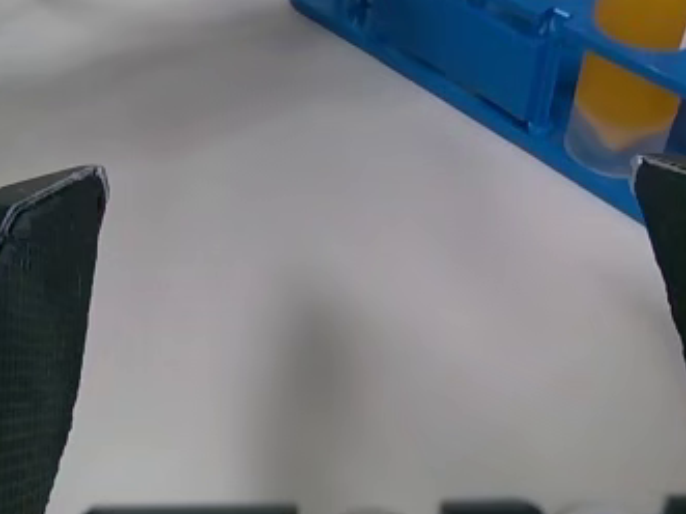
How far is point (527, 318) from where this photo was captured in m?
0.20

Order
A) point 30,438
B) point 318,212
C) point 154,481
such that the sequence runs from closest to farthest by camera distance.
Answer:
point 30,438 → point 154,481 → point 318,212

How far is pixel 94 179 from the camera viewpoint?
9.9 centimetres

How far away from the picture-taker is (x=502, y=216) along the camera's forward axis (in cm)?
22.2

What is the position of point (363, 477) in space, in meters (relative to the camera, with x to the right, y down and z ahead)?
(0.004, 0.044, 0.168)

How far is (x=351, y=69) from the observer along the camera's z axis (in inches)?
10.60

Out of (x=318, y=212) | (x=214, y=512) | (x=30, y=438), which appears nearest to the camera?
(x=214, y=512)

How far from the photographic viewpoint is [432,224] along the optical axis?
0.22 metres

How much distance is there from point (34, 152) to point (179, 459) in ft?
0.37

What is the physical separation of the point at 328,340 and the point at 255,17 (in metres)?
0.15

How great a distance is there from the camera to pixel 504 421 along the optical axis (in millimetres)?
178

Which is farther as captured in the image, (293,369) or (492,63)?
(492,63)

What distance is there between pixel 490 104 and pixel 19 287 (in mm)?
191

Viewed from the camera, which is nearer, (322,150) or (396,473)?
(396,473)

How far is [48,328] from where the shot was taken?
8.2 centimetres

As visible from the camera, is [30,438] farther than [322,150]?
No

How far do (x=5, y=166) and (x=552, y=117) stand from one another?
15.9 cm

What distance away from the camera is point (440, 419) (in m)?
0.18

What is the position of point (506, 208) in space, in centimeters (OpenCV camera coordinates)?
(4.4, -1.4, 22.5)

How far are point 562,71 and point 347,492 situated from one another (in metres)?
0.13

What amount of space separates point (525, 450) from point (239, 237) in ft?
0.29

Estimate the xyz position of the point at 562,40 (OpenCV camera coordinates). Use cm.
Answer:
(5.7, -5.7, 21.1)

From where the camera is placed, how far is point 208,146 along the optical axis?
0.783 ft
